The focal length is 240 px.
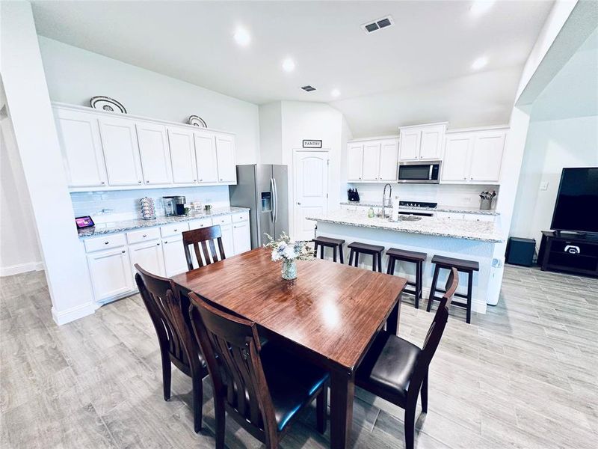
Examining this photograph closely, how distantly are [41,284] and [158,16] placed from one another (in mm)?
4011

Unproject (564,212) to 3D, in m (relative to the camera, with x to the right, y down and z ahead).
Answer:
(4.22, -0.20, 3.79)

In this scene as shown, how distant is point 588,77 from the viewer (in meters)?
3.17

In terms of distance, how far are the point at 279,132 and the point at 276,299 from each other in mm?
4306

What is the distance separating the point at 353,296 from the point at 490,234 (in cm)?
189

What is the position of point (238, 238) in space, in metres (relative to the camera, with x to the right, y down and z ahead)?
(-1.13, 0.26, 4.47)

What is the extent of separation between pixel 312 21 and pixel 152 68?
252 centimetres

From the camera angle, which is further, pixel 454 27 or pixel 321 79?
pixel 321 79

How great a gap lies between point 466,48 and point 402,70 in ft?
2.67

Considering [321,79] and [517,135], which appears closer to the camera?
[517,135]

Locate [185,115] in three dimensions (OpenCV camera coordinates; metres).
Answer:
(-1.94, -1.85, 4.06)

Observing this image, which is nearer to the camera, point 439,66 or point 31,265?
point 439,66

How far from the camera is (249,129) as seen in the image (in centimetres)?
520

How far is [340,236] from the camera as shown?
3.53m

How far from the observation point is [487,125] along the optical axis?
4492mm

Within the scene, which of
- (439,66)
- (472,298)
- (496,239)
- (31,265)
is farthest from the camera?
(31,265)

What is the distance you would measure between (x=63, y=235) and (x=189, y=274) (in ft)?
5.69

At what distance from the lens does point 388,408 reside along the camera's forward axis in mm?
1646

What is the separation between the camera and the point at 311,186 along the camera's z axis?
5336 millimetres

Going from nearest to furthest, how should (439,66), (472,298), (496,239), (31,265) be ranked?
(496,239), (472,298), (439,66), (31,265)

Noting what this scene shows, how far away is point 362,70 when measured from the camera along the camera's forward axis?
3.54 m

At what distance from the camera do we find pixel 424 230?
105 inches

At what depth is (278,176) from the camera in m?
4.68
